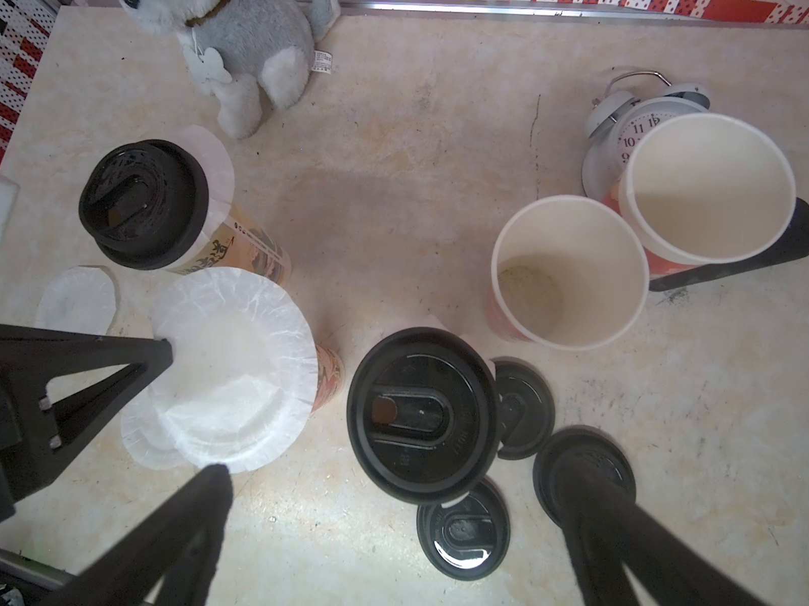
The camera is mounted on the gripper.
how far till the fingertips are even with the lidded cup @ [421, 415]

To be level with the lidded cup @ [421, 415], the gripper must still advance 7.6 cm.

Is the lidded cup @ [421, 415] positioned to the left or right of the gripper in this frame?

The lidded cup @ [421, 415] lies to the gripper's right.

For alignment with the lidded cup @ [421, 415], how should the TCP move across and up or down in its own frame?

In the gripper frame, pointing the fingers straight at the lidded cup @ [421, 415] calls for a shift of 1.6 cm right and 4.8 cm down.

